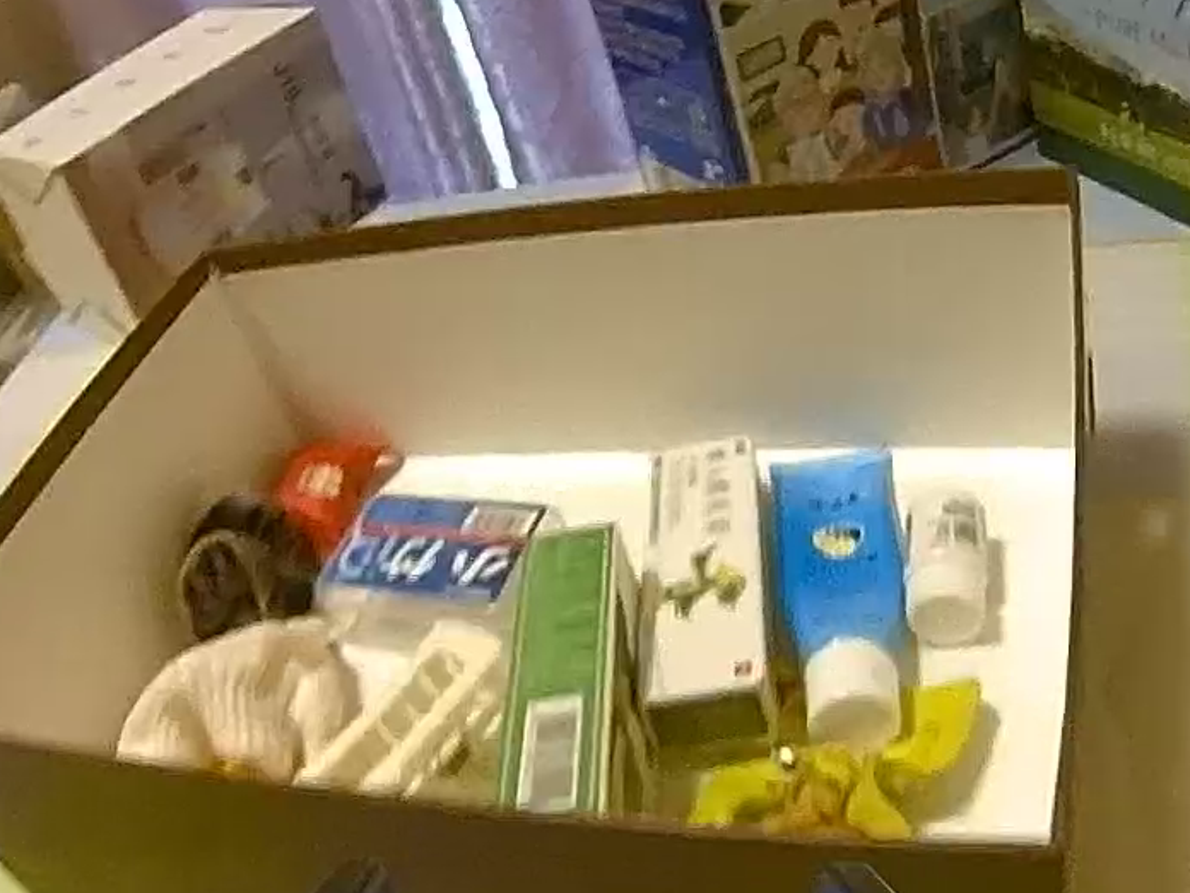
> State which way the blue hand cream tube must move sideways for it to be horizontally centred in the photo.
Left
> Can you tell me if the blue hand cream tube is narrow enough for a gripper that opens to 6.8 centimeters? Write 1 for yes and 0 for no.
1
